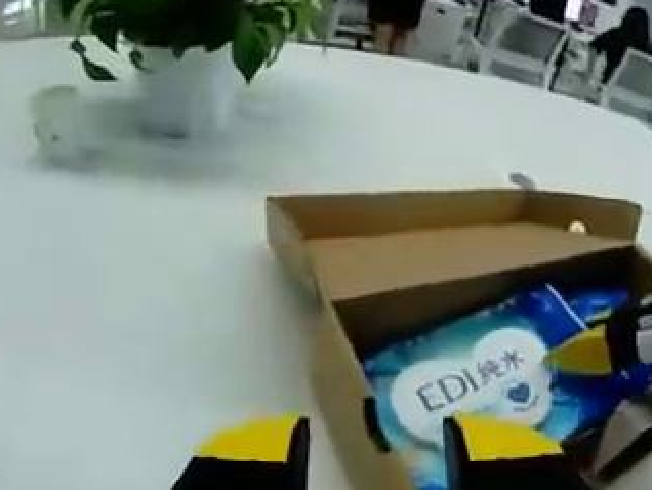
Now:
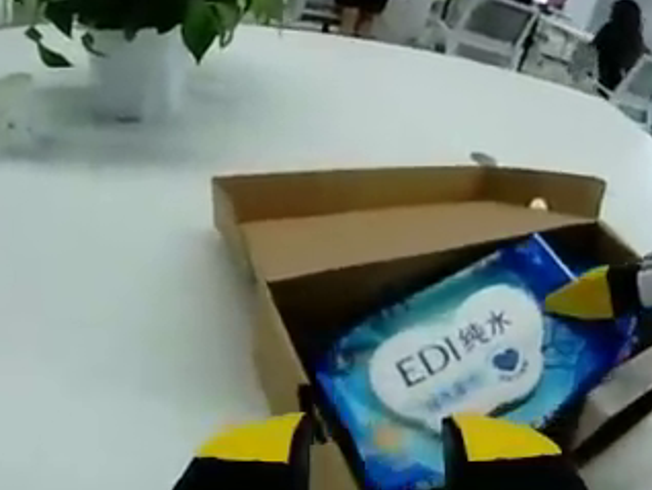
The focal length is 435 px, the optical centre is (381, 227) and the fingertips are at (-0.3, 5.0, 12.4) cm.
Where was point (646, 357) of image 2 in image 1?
out of view
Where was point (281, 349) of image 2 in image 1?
[345, 364]
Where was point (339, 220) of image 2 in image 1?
[397, 240]
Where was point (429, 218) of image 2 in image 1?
[478, 239]
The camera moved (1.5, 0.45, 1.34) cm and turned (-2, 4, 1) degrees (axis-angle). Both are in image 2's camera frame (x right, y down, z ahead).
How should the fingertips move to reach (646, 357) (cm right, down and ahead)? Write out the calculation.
In image 1: out of view, so can't triangulate
Depth ≈ 25.9 cm
Right of the camera ≈ 19.0 cm
Down from the camera ≈ 9.3 cm
From the fingertips = (right, down, depth) − fingertips = (19.0, 9.3, 25.9) − (-0.3, 5.0, 12.4) = (19.3, 4.3, 13.5) cm
If I closed now, would that point be between the fingertips? no
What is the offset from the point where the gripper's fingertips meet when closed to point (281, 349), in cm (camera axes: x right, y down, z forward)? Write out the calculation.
In image 1: (345, 364)
Lens distortion: too large to triangulate
Depth ≈ 19.1 cm
Right of the camera ≈ -4.6 cm
Down from the camera ≈ 5.6 cm
From the fingertips = (right, down, depth) − fingertips = (-4.6, 5.6, 19.1) − (-0.3, 5.0, 12.4) = (-4.3, 0.6, 6.7) cm
If I closed now, would that point be between the fingertips? no
